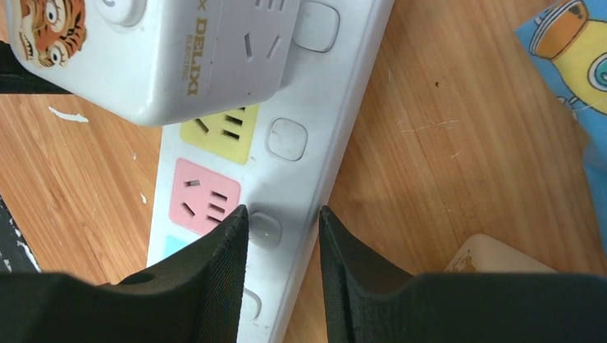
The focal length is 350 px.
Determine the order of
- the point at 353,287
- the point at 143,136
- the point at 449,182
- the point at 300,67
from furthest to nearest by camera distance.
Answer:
the point at 143,136
the point at 449,182
the point at 300,67
the point at 353,287

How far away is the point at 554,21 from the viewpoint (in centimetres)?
9.7

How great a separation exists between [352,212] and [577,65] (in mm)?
99

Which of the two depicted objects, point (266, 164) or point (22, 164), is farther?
point (22, 164)

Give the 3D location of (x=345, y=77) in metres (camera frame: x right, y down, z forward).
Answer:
(0.014, -0.032, 0.119)

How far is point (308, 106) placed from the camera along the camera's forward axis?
4.98 inches

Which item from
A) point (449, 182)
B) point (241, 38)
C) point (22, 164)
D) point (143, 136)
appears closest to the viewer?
point (241, 38)

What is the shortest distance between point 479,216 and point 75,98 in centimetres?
22.9

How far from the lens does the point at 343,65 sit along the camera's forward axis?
11.8cm

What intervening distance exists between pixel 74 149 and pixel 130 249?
0.241ft

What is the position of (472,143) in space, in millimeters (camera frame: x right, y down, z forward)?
(67, -11, 139)

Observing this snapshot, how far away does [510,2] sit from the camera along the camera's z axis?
0.399 ft

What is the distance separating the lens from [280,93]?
128mm

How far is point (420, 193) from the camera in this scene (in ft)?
0.499

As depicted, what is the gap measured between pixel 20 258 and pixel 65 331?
0.324 metres

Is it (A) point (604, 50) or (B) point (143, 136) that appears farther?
(B) point (143, 136)

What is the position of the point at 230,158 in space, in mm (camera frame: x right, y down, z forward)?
(-30, -5, 145)

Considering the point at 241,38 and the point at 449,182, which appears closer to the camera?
the point at 241,38

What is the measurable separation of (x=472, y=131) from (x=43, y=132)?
25.4 cm

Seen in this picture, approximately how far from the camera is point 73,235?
24.7 centimetres

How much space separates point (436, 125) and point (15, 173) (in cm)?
28.6

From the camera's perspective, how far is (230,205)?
0.153 m

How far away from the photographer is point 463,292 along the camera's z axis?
0.033m
